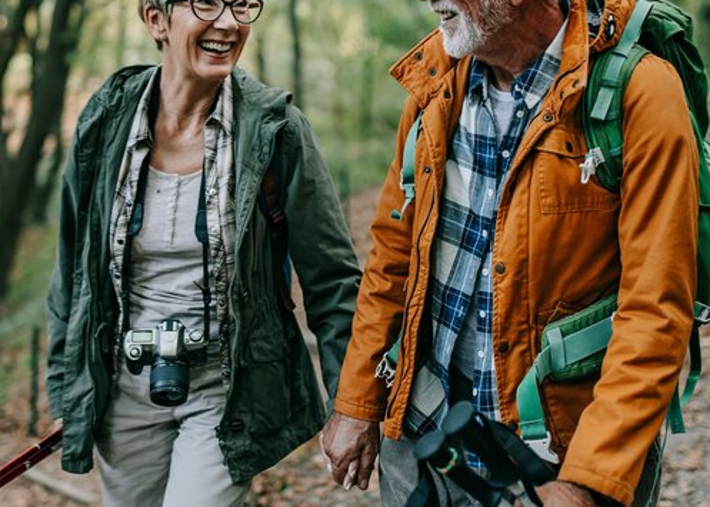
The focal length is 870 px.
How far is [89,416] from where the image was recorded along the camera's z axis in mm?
2759

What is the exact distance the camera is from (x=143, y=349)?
2728mm

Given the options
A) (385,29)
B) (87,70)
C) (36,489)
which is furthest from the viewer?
(87,70)

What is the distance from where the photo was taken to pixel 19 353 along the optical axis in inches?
378

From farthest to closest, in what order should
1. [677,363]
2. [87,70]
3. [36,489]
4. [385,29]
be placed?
1. [87,70]
2. [385,29]
3. [36,489]
4. [677,363]

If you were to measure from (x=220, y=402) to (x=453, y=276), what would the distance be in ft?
3.16

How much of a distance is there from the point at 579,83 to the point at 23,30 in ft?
33.5

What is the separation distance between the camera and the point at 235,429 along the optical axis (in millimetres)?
2688

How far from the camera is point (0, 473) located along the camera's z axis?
101 inches

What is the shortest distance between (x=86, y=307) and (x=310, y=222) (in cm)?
76

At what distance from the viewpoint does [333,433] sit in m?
2.50

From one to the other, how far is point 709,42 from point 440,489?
62.0 feet

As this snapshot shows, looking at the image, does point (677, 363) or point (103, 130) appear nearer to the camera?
point (677, 363)

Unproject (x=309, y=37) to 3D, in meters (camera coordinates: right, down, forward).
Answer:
(-1.30, -6.14, 24.44)

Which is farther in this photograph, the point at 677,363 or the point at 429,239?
the point at 429,239

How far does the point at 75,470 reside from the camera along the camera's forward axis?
9.06 ft

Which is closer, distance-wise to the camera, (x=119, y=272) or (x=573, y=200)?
(x=573, y=200)

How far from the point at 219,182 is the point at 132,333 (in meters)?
0.55

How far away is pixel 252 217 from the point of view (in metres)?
2.69

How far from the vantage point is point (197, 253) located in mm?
2740

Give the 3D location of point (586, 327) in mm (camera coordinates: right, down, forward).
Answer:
(528, 169, 2004)

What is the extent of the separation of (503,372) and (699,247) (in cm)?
53

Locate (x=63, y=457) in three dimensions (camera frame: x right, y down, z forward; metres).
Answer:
(-0.95, 0.66, 2.84)
